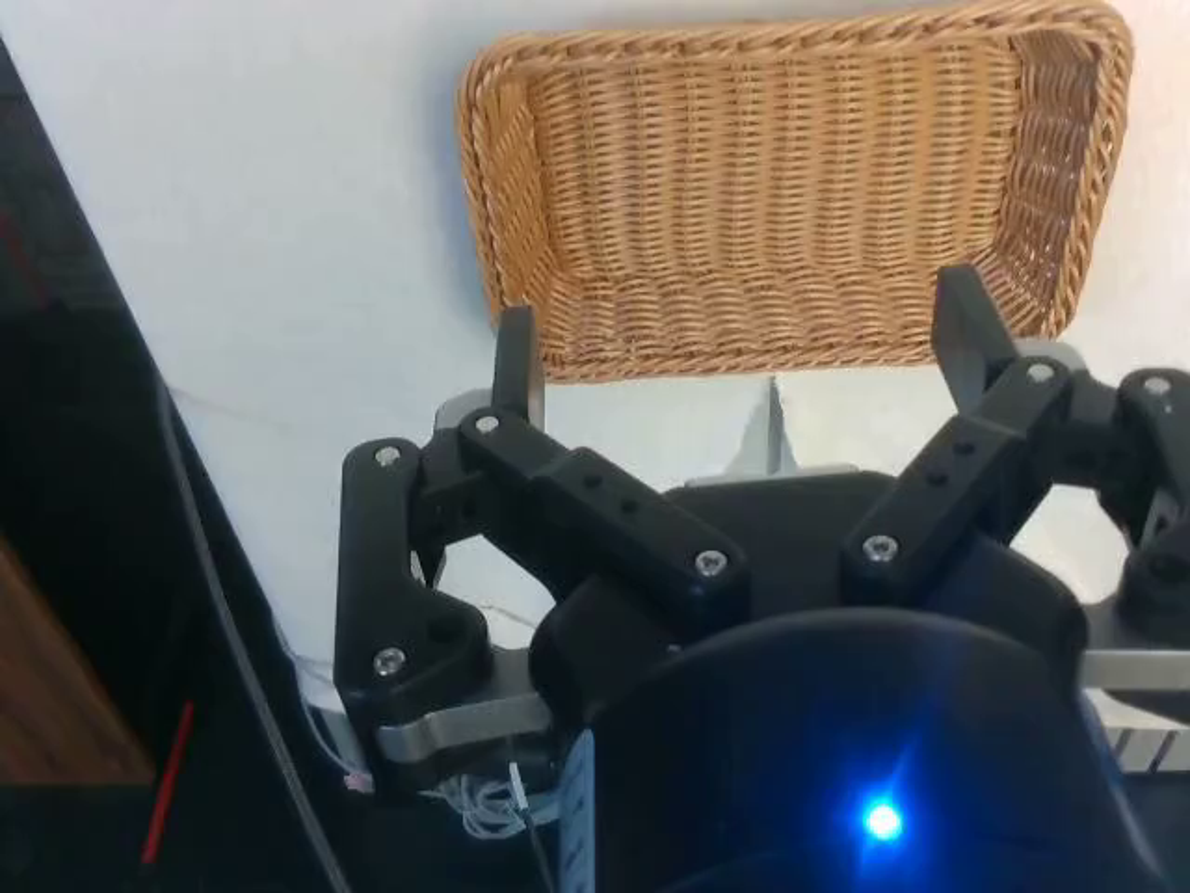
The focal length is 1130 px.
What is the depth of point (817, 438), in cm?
71.9
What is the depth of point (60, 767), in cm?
111.6
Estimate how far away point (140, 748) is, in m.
1.115
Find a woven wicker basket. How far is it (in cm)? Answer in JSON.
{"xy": [740, 196], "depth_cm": 58.8}
